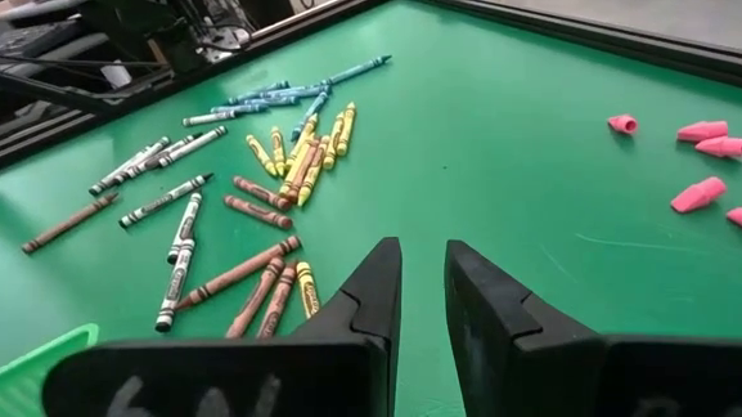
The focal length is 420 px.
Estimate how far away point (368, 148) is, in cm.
38.6
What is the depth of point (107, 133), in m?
0.603
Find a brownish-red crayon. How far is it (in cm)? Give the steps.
Position in the image: (196, 296)
Edge pixels: (177, 307), (299, 238)
Apparent size = √((299 - 177)² + (307 - 238)²) = 140 px
True size ≈ 9.2 cm
Depth = focal length × true size / apparent size = 420 × 9.2 / 140 = 27.6 cm
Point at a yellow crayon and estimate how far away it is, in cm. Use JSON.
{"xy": [253, 142], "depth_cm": 43.9}
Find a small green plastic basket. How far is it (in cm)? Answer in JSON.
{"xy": [5, 393], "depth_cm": 19.8}
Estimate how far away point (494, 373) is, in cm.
7.4
